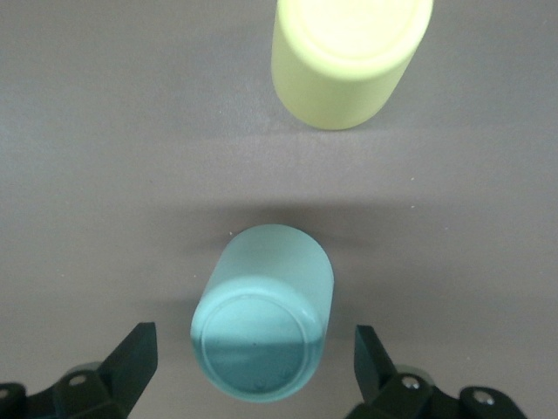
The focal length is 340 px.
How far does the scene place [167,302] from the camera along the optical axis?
0.746ft

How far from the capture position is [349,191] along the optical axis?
21.0cm

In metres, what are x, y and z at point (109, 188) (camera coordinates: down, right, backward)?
(-0.015, -0.113, -0.221)

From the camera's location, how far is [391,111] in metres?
0.20

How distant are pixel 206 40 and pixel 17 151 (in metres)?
0.15

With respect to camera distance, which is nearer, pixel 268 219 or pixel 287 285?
pixel 287 285

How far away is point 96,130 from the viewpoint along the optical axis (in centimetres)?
21.7

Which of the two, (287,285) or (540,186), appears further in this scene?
(540,186)

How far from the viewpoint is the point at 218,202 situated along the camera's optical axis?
0.712ft

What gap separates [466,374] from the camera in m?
0.22

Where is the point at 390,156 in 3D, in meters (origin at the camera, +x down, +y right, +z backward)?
(-0.033, 0.067, -0.206)

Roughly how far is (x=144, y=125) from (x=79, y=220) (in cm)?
7.8

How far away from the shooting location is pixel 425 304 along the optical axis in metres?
0.21

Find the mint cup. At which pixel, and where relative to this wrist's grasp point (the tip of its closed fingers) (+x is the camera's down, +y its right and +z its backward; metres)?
(271, 278), offset (-0.032, 0.007, 0.027)

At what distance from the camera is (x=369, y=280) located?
216mm

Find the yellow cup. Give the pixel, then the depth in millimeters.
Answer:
(349, 51), 123 millimeters

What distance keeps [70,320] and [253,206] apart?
0.15 metres

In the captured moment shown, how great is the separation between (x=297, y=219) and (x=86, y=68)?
6.52 inches
